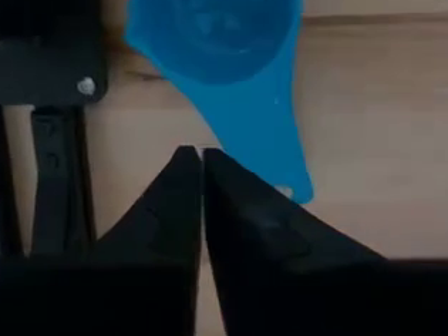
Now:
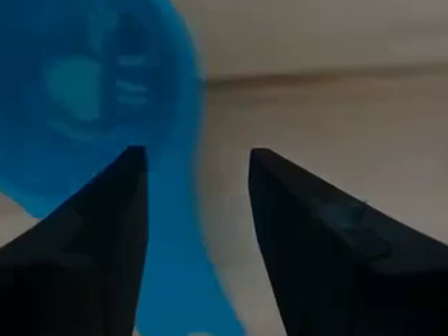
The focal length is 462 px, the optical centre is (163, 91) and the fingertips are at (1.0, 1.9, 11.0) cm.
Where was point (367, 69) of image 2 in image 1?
[421, 15]
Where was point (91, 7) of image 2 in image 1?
out of view
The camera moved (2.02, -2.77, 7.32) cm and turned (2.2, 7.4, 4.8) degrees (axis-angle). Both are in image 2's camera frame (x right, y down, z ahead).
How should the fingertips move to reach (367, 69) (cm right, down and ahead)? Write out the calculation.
Match in image 1: (421, 15)
Lens distortion: small
Without the rotation = (421, 15) rotated by (-2.2, -7.4, -4.8) degrees = (340, 20)
Parallax in y = 20 - 69 = -49 px
Pixels from centre = 20 - 91 = -71 px
Depth = (focal length · move down - pixels from centre · move ahead) / parallax = (462 · (-2.77) - (-71) · 7.32) / (-49) = (-1279.74 - (-519.72)) / (-49) = -760.02 / (-49) = 15.5 cm
Right of the camera = (x - centre x) · depth / focal length = (367 - 163) · 15.5 / 462 = 6.8 cm
Down from the camera = (y - centre y) · depth / focal length = (69 - 91) · 15.5 / 462 = -0.7 cm
Offset = (right, down, depth) - fingertips = (6.8, -0.7, 15.5) - (1.0, 1.9, 11.0) = (5.8, -2.6, 4.5) cm
Would the fingertips close on that exact spot? no
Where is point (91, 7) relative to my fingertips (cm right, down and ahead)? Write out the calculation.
Match in image 1: out of view, so can't triangulate
Depth by eye ≈ 14.1 cm
Right of the camera = (x - centre x) · depth / focal length = (91 - 163) · 14.1 / 462 = -2.2 cm
Down from the camera = (y - centre y) · depth / focal length = (7 - 91) · 14.1 / 462 = -2.6 cm
Offset = (right, down, depth) - fingertips = (-2.2, -2.6, 14.1) - (1.0, 1.9, 11.0) = (-3.2, -4.5, 3.1) cm
Would the fingertips close on that exact spot? no
